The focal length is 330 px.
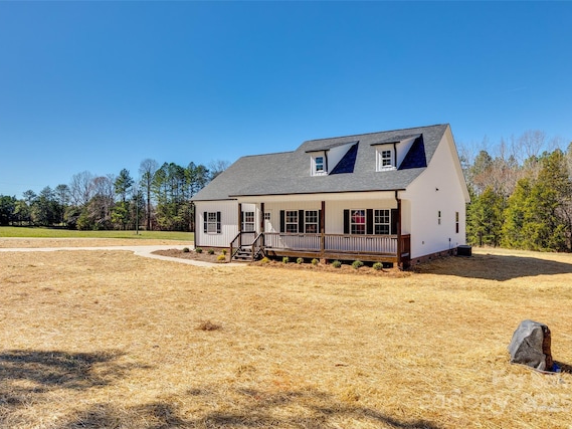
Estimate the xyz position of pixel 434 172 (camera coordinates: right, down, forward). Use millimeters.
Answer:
(7698, -2185, 17318)

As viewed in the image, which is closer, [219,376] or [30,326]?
[219,376]

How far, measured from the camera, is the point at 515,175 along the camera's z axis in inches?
1437

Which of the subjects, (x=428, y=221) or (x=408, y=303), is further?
(x=428, y=221)

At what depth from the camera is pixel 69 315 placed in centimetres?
721

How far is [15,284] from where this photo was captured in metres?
10.7

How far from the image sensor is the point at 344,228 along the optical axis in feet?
55.3

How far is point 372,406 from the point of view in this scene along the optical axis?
3608 mm

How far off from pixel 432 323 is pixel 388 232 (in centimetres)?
904

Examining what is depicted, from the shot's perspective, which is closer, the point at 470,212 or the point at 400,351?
the point at 400,351

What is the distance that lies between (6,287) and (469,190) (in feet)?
127

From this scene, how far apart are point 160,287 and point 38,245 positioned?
851 inches

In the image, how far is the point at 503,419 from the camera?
343cm

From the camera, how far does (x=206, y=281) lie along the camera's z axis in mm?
11810

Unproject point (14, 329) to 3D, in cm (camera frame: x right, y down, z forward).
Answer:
(-526, 222, 618)

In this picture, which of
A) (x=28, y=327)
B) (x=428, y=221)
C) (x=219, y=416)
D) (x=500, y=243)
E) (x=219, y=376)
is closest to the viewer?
(x=219, y=416)

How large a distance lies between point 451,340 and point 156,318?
5898 mm

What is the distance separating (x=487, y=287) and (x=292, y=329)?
25.9 feet

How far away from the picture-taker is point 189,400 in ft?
11.9

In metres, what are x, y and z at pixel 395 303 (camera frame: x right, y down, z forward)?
(2.90, 2.37, 8.82)

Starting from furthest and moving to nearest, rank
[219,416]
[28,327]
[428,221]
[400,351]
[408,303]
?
[428,221] > [408,303] > [28,327] > [400,351] > [219,416]

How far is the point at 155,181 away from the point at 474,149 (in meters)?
50.5

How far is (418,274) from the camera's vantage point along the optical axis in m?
13.5
